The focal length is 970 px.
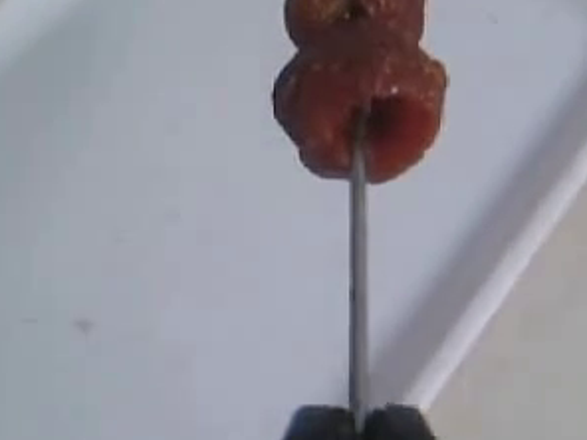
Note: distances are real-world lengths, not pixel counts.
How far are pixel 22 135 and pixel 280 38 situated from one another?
0.282ft

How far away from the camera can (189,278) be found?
0.274 metres

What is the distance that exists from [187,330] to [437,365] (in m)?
0.068

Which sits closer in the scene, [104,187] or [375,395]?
[375,395]

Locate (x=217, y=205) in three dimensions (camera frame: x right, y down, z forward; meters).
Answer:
(-0.022, -0.004, 0.286)

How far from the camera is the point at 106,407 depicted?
25.6cm

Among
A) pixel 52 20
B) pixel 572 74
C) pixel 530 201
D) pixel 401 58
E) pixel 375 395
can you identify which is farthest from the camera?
pixel 52 20

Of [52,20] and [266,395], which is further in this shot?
[52,20]

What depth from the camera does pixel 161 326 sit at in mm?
267

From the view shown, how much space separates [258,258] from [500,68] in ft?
0.325

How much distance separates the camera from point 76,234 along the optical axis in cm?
28.4

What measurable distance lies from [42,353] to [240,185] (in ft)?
0.237

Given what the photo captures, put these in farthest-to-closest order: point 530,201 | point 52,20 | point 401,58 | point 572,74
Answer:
point 52,20 > point 572,74 > point 530,201 > point 401,58

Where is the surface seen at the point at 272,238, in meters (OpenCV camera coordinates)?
(-0.006, 0.005, 0.278)

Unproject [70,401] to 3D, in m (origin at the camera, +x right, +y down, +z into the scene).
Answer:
(-0.057, 0.047, 0.258)

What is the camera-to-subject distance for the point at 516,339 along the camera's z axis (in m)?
0.257

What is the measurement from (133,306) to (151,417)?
3.3 centimetres

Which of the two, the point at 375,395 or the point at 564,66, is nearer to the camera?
the point at 375,395

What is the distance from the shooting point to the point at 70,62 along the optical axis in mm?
318

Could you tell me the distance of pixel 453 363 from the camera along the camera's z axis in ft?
0.810

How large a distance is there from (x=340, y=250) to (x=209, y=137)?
0.057 m

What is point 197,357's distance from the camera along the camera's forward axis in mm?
261

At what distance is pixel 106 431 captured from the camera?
0.253 metres
